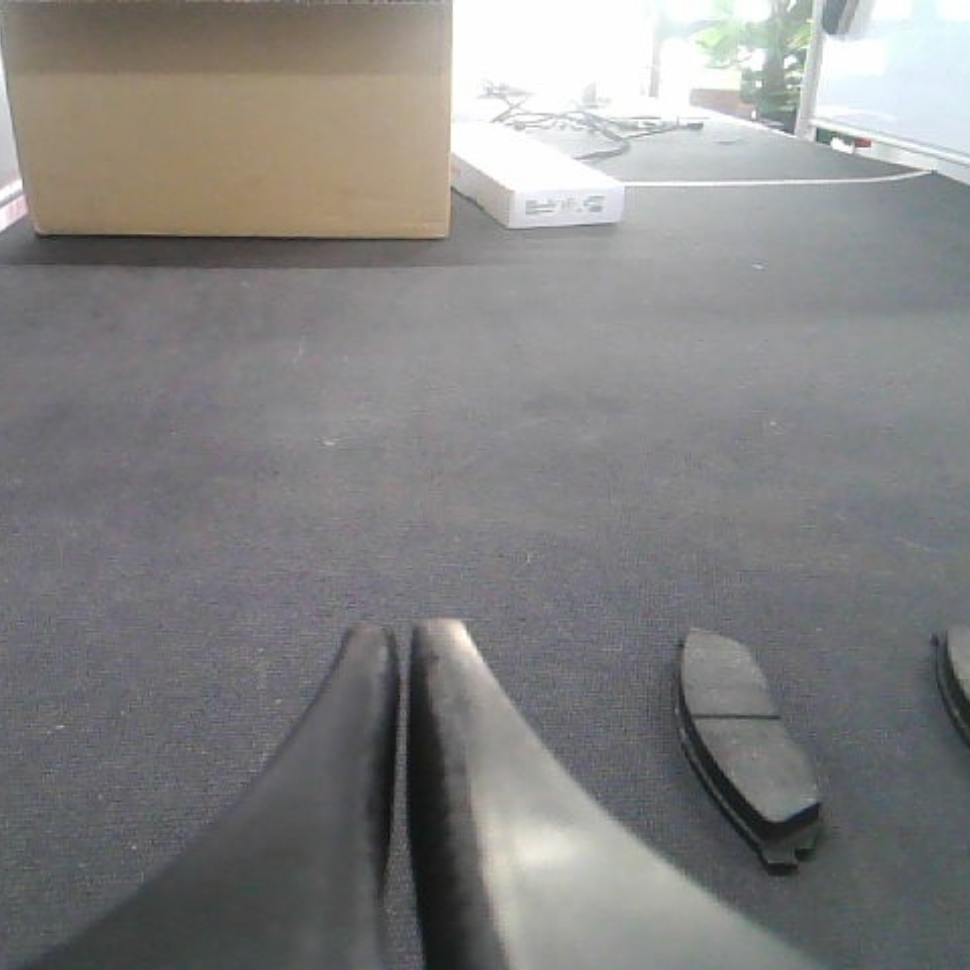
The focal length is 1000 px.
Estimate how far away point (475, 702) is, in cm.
10.0
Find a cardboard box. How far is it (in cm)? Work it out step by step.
Pixel: (170, 116)
Edges: (13, 119), (447, 119)
Size in pixels = 447 - 13 = 434 px
Real size ≈ 45.1 cm
Distance from the camera = focal length · real size / size in pixels = 1000 · 45.1 / 434 = 103.9 cm
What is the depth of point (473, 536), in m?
0.50
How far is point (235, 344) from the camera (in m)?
0.77
